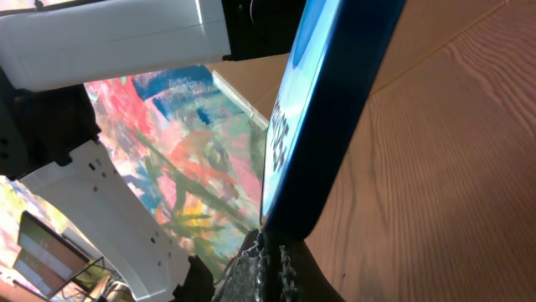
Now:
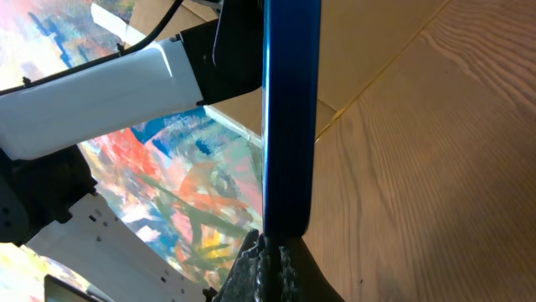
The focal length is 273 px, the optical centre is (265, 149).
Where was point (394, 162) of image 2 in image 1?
[397, 167]
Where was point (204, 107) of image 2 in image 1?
[213, 75]
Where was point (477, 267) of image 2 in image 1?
[465, 282]
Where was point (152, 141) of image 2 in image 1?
[152, 99]
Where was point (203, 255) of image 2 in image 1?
[183, 222]
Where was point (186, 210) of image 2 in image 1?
[174, 175]
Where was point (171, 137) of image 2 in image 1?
[173, 99]
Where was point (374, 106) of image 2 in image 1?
[385, 109]
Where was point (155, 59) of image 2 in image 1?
moved
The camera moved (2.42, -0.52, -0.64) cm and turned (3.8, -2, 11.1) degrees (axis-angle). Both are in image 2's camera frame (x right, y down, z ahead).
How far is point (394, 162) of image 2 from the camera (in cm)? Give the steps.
In image 1: (397, 167)
Lens distortion: small
Corrected for the turn = (397, 167) rotated by (-3.8, 2, -11.1) degrees = (412, 158)
Parallax in x = 412 − 394 = 18 px
Pixels from centre = 412 − 265 = 147 px
Depth = (focal length × move right − pixels from centre × move ahead) ÷ parallax = (273 × 2.42 − 147 × (-0.64)) ÷ 18 = (660.66 − (-94.08)) ÷ 18 = 754.74 ÷ 18 = 41.9 cm
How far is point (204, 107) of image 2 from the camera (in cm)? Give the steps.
In image 1: (213, 75)
Lens distortion: small
Corrected for the turn = (213, 75) rotated by (-3.8, 2, -11.1) degrees = (212, 105)
Parallax in x = 212 − 204 = 8 px, too small to triangulate
Depth ≈ 82.4 cm
